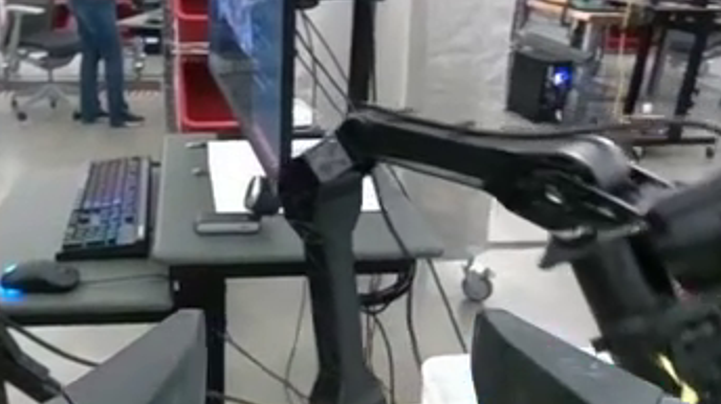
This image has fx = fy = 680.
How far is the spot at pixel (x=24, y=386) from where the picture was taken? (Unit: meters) Around 0.616 m.
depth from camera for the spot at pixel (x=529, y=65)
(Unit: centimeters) Around 477.5 cm.
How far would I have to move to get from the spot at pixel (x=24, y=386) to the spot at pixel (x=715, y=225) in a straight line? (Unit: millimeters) Around 589 mm.
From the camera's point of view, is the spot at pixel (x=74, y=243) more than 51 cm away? Yes.
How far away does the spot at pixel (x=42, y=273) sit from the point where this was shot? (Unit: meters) Around 0.987 m.
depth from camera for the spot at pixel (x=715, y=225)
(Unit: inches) Around 17.1 in.
